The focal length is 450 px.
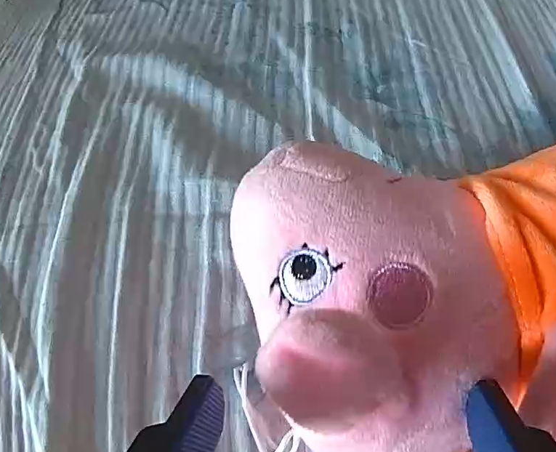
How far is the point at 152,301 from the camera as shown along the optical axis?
0.618 feet

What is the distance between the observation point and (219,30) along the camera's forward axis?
285 mm

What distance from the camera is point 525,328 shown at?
0.123 m

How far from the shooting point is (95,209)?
8.50 inches

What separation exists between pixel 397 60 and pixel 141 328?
20.9 centimetres

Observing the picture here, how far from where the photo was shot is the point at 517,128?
0.224 metres

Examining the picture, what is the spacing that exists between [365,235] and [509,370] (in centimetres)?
6.3

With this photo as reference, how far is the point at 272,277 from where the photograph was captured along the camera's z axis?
0.449ft

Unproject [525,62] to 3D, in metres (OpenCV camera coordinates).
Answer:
(0.162, -0.116, 0.255)

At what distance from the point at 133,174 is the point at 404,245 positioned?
153mm

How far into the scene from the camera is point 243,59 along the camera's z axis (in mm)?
265

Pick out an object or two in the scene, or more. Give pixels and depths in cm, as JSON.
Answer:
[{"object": "orange-dressed pig plush", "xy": [414, 316], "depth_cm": 12.2}]

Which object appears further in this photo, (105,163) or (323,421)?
(105,163)

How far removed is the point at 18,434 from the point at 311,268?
154 millimetres

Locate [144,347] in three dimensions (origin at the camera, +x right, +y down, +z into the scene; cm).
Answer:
(-5.7, 5.0, 17.8)

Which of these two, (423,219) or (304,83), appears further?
(304,83)

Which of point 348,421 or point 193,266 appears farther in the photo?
point 193,266

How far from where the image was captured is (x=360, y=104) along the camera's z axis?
0.238 m
